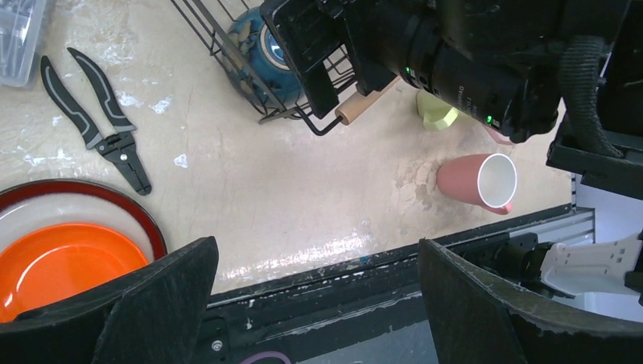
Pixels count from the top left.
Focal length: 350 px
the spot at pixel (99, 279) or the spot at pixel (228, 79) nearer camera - The spot at pixel (99, 279).
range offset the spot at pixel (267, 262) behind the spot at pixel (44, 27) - 4.4 inches.
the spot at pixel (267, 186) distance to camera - 19.0 inches.
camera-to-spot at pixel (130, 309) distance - 3.3 inches.
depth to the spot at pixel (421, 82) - 8.0 inches.
